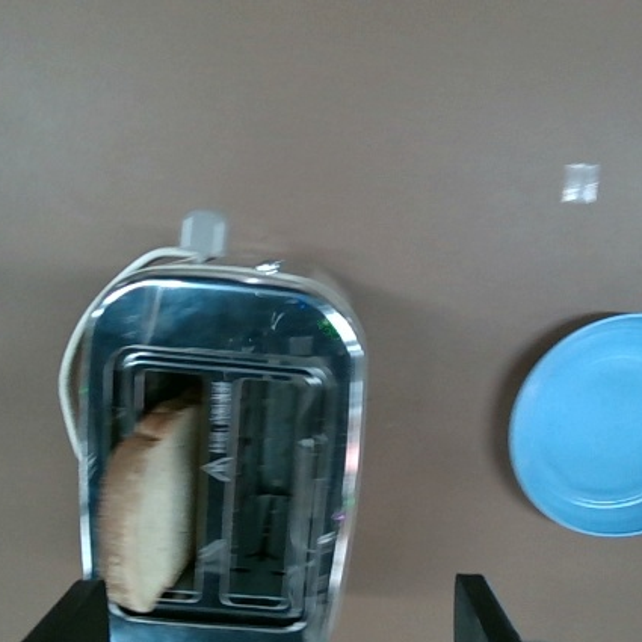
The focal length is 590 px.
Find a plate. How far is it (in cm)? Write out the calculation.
Location: (627, 429)
Edge pixels: (628, 314), (628, 535)
Size in pixels = 535 - 314 = 221 px
Actual size ≈ 19.6 cm
Depth = focal length × actual size / size in pixels = 590 × 19.6 / 221 = 52.3 cm
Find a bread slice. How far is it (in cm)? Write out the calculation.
Location: (147, 497)
Edge pixels: (143, 611), (151, 413)
Size in pixels = √((151 - 143)² + (611 - 413)²) = 198 px
Actual size ≈ 10.4 cm
Depth = focal length × actual size / size in pixels = 590 × 10.4 / 198 = 31.0 cm
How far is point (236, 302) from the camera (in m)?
0.301
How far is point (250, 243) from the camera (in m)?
0.472
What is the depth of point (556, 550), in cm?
54.0
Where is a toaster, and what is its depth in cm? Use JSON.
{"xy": [262, 336], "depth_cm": 30.5}
